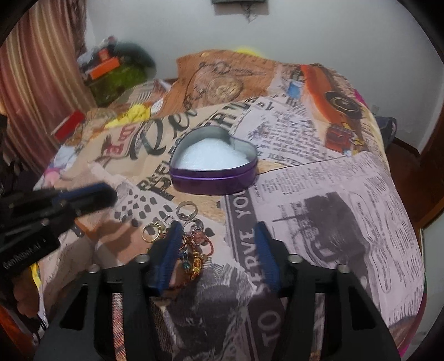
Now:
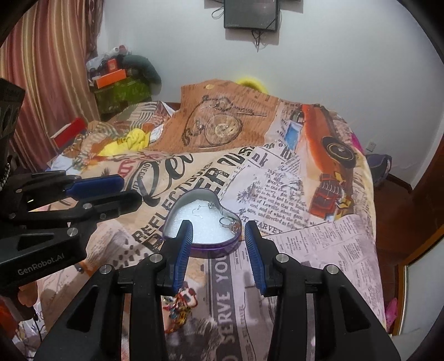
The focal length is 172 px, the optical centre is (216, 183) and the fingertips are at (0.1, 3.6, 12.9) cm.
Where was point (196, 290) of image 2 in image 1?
[214, 229]
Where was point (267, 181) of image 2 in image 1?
[276, 120]
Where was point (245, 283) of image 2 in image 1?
[271, 216]
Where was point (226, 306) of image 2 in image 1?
[253, 246]
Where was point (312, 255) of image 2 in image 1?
[339, 186]
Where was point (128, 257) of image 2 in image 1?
[133, 206]
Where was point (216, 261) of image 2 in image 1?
[234, 196]
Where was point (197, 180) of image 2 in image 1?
[203, 124]
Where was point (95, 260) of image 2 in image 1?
[96, 218]
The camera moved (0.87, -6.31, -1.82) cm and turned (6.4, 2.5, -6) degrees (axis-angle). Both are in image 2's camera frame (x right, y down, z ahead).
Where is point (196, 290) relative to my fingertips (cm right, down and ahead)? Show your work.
Same point in image 1: (214, 229)
Lens distortion: too large to triangulate
Estimated depth: about 16.9 cm
Right of the camera: about -2.2 cm
Down from the camera: about 12.3 cm
From the fingertips = (right, down, depth) - fingertips = (-2.2, 12.3, 16.9) - (0.1, 3.6, 12.9) = (-2.3, 8.7, 4.0) cm
Between the fingers? no
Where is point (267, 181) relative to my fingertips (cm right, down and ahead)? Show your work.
Same point in image 1: (276, 120)
Lens distortion: too large to triangulate
Estimated depth: about 30.5 cm
Right of the camera: about 9.4 cm
Down from the camera: about -0.4 cm
From the fingertips = (right, down, depth) - fingertips = (9.4, -0.4, 30.5) - (0.1, 3.6, 12.9) = (9.3, -4.0, 17.6) cm
Between the fingers? no
